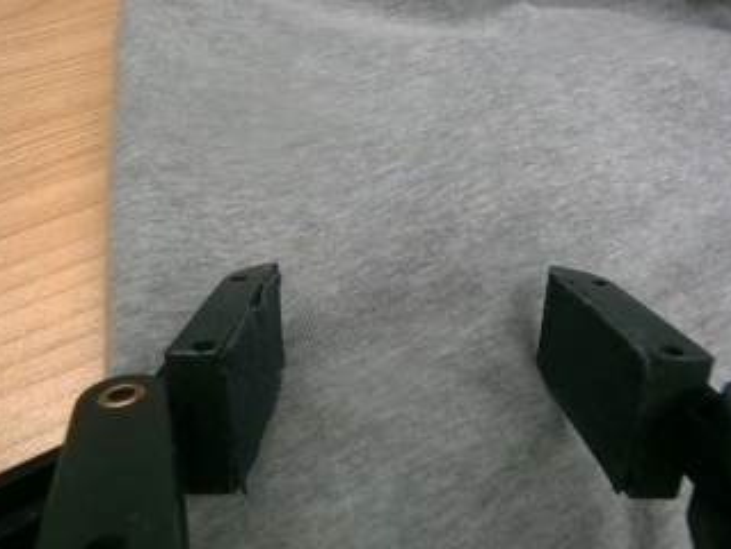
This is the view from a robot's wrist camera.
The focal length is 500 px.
From the viewpoint of this photo, the grey fabric near (474, 149) is 12.8 cm away.
Of the two, the surface at (243, 24) and the surface at (156, 328), the one nearest the camera is the surface at (156, 328).
The surface at (14, 280) sits 11.6 cm from the camera.
